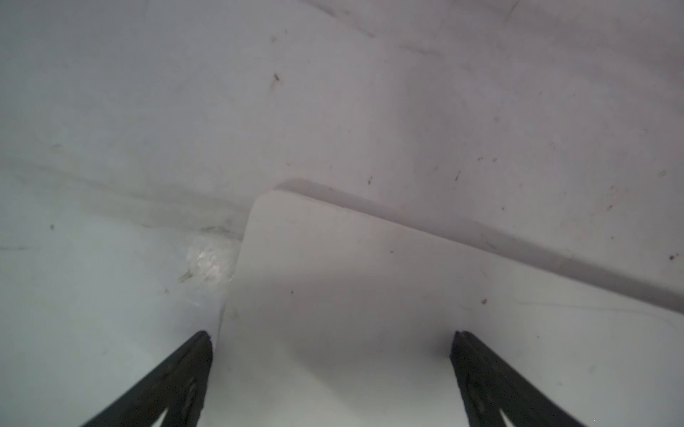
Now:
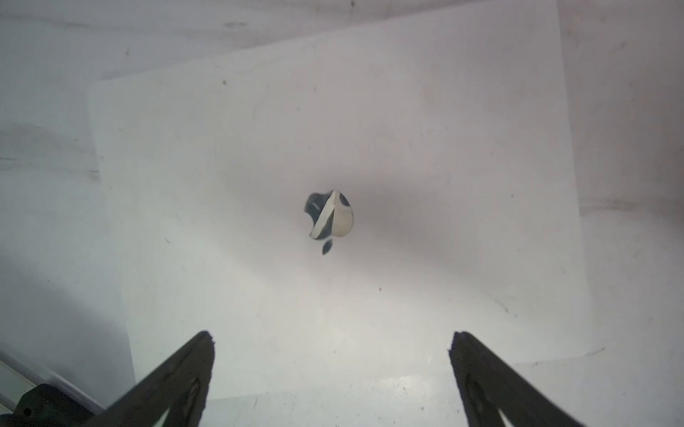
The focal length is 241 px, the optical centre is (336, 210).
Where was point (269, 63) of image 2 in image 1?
[314, 38]
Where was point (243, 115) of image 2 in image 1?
[250, 113]
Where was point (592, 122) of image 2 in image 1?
out of view
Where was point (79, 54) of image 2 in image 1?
out of view
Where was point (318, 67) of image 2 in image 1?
[393, 71]
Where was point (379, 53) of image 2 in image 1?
[491, 77]
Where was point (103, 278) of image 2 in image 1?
out of view
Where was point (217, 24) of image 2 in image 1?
out of view
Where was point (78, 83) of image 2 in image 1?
out of view
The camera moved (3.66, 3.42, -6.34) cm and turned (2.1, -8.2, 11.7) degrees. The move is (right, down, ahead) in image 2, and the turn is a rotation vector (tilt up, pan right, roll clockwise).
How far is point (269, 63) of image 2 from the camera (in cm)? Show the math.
In image 1: (314, 38)
Lens distortion: small, but non-square pixels can throw off triangulation
Depth ≈ 15.8 cm
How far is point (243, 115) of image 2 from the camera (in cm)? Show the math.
In image 1: (250, 113)
Lens distortion: small
With the camera's turn undone = (250, 113) rotated by (-2.1, 8.2, -11.7) degrees = (272, 142)
Parallax in x = 272 - 243 = 29 px
Pixels from centre = 272 - 336 = -64 px
Depth = (focal length × move right - pixels from centre × move ahead) / parallax = (241 × 3.66 - (-64) × (-6.34)) / 29 = (882.06 - 405.76) / 29 = 476.3 / 29 = 16.4 cm
